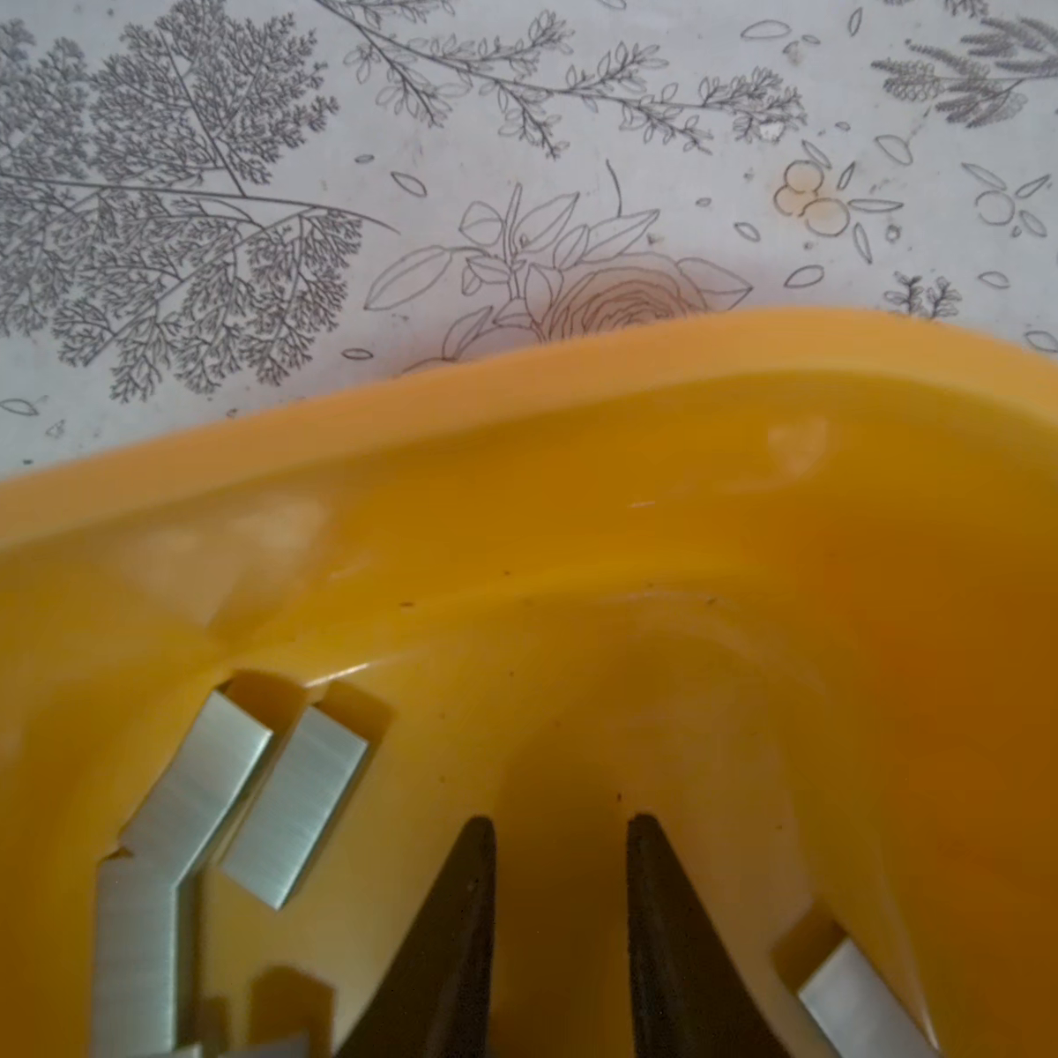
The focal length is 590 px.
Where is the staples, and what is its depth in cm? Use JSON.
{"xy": [290, 804], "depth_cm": 9.6}
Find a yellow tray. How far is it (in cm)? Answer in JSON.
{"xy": [550, 368], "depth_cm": 4.9}
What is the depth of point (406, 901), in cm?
9.9
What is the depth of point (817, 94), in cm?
13.2
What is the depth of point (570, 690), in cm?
10.4
